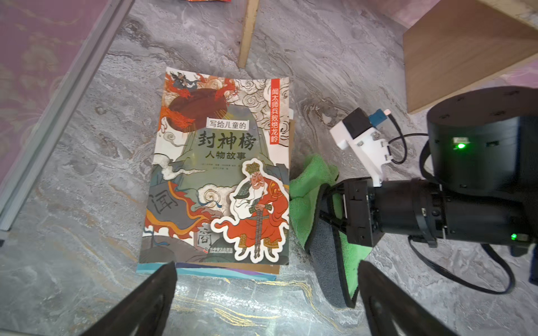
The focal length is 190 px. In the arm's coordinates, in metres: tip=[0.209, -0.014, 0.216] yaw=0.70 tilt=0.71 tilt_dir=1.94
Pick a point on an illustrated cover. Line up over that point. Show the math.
Illustrated cover: pixel (221, 162)
Spot straight below the gripper: (235, 233)
Offset right in the image ≈ -0.019 m
Offset up in the image ≈ 0.083 m
Image right, in the arm's axes = (cos(yaw), sin(yaw)) = (cos(0.70), sin(0.70)) = (0.765, 0.644)
Image up, in the arm's axes = (-sin(yaw), cos(yaw)) = (-0.644, 0.765)
Move = offset right × image right + offset up × image up = -0.019 × (0.765, 0.644) + 0.083 × (-0.644, 0.765) = (-0.068, 0.051) m
New position = tip + move = (0.209, -0.014) + (-0.068, 0.051) = (0.141, 0.037) m
Distance to move = √((-0.068)² + 0.051²) = 0.085 m
Lined up already (within 0.02 m)? 0.085 ≥ 0.02, so no
